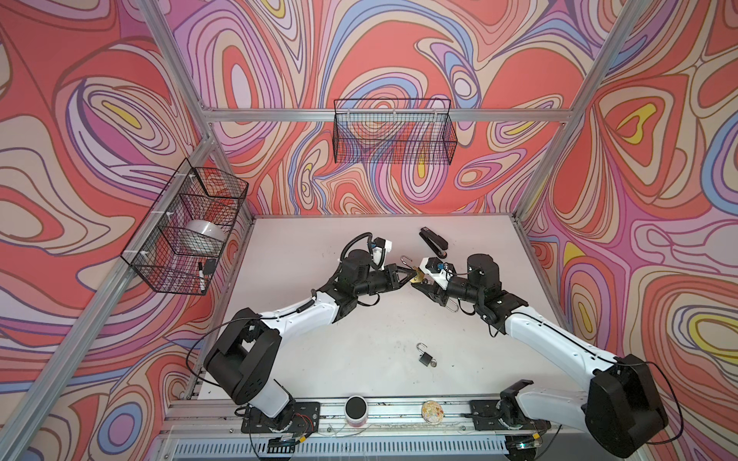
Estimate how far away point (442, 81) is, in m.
0.88
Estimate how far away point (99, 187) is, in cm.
57.7
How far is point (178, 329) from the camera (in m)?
0.81
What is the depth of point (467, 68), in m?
0.86
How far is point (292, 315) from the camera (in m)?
0.52
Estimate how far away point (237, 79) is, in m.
0.85
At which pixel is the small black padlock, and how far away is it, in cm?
(426, 358), 83.9 cm
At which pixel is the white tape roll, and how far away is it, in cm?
(204, 236), 70.7 cm
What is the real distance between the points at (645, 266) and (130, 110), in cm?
129.0
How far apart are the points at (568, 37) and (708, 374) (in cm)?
88.0
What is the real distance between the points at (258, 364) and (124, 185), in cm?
53.8
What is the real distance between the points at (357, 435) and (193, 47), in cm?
113.7
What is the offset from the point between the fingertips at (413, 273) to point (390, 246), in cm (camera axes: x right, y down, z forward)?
-6.6, -7.9, -2.0
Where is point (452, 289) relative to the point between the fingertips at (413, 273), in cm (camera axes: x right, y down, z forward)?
8.6, 3.0, -8.9
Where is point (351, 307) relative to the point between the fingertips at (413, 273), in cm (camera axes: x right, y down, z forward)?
-16.6, 6.4, -13.6
